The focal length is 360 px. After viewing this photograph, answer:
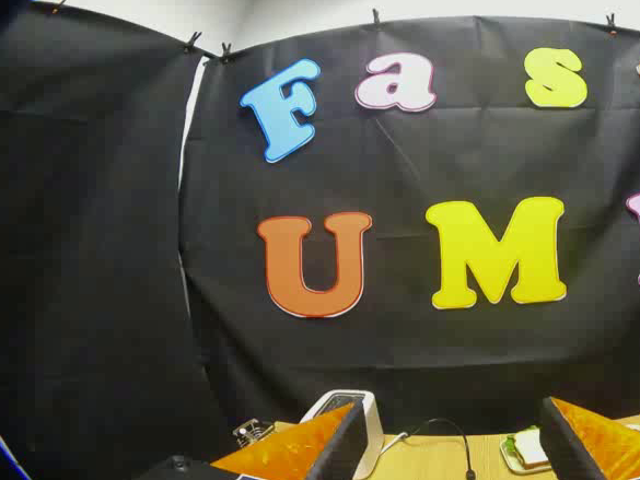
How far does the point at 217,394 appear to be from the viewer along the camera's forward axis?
0.944 metres

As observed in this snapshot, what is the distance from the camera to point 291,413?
89.0 centimetres

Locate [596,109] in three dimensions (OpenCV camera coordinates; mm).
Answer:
(719, -445, 685)

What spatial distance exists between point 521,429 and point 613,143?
0.930 metres

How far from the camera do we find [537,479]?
0.410m

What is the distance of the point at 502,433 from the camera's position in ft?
2.228

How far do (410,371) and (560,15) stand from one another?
1.372 metres

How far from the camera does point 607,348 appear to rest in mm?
601

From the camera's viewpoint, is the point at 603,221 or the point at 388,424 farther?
the point at 388,424

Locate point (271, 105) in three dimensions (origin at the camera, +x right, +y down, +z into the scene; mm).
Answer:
(-183, -460, 1020)

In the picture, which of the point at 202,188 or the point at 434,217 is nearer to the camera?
the point at 434,217

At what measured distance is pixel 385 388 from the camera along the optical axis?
80.7 cm

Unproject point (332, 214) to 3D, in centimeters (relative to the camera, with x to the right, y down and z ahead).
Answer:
(3.0, -7.3, 91.2)

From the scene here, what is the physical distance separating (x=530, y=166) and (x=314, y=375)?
2.745 feet

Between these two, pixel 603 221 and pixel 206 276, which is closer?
pixel 603 221

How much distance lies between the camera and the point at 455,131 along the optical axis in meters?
0.825

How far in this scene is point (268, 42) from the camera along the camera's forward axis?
1.084 meters

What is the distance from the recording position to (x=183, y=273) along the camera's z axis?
38.62 inches

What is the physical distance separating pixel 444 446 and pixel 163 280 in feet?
2.775

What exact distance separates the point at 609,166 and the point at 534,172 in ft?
0.730

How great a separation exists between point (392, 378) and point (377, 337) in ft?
0.416
